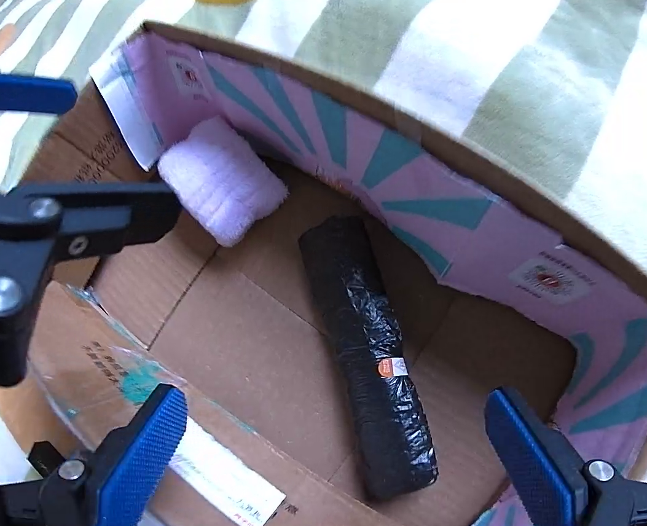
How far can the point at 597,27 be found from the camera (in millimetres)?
192

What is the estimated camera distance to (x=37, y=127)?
28.0cm

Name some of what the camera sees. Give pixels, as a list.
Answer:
- folded pink towel (225, 185)

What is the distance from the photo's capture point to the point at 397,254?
21.0cm

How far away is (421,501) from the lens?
0.570 feet

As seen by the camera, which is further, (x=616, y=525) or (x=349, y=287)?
(x=349, y=287)

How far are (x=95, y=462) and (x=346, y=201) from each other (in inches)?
7.27

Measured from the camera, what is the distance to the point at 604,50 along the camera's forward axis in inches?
7.24

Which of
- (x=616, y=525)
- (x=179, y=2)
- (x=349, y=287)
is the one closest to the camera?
(x=616, y=525)

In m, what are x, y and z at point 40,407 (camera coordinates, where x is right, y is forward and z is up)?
(-0.222, 0.219, -0.107)

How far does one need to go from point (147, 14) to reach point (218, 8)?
8.7 centimetres

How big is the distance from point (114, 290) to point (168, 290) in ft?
0.15

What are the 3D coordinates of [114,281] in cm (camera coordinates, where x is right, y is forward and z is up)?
(-14.2, 23.0, -1.0)

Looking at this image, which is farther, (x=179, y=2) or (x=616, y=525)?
(x=179, y=2)

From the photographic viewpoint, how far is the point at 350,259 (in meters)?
0.19

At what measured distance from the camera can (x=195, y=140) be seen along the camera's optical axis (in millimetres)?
213

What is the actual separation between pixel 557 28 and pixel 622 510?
287 mm

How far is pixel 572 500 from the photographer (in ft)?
0.18
